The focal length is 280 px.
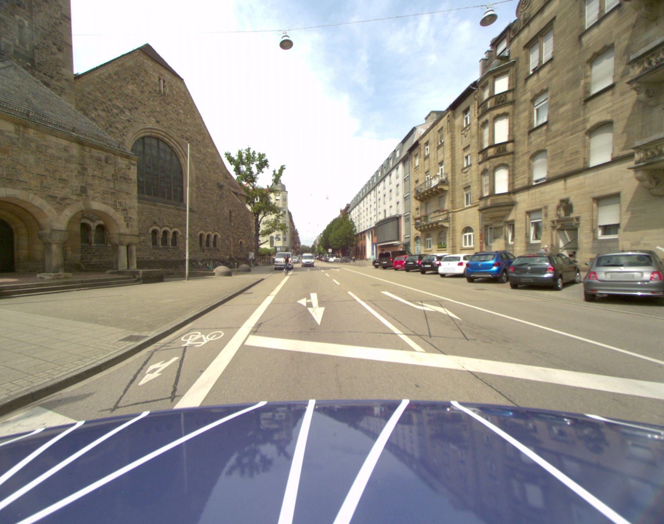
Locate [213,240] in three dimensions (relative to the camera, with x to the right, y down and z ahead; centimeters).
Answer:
(-1300, -227, 2909)

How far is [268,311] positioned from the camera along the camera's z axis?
817 cm

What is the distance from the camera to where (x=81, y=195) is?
1172 centimetres

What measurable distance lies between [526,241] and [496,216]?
2817 millimetres

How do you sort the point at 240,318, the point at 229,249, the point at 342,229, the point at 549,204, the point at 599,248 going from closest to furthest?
the point at 240,318 < the point at 599,248 < the point at 549,204 < the point at 229,249 < the point at 342,229

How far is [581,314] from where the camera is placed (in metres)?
8.35

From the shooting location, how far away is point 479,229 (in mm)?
24506

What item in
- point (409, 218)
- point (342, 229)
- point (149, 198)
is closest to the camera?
point (149, 198)

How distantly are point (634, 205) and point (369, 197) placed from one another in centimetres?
5373

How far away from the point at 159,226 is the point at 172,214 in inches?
69.0

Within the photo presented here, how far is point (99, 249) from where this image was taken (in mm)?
18454

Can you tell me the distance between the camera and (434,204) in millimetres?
31783

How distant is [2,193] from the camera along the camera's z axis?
9.34m

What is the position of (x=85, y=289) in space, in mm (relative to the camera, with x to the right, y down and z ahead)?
(-10219, 1139, 10681)

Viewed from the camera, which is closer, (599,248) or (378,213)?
(599,248)

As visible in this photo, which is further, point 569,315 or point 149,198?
point 149,198

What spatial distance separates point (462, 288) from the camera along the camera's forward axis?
46.5 feet

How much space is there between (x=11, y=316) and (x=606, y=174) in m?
23.8

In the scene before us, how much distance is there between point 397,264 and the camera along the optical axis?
1047 inches

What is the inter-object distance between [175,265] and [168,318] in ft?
66.0

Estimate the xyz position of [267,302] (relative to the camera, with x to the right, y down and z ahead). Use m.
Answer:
(-2.35, 1.46, 9.73)

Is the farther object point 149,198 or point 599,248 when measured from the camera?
point 149,198

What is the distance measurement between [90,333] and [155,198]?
21828 millimetres
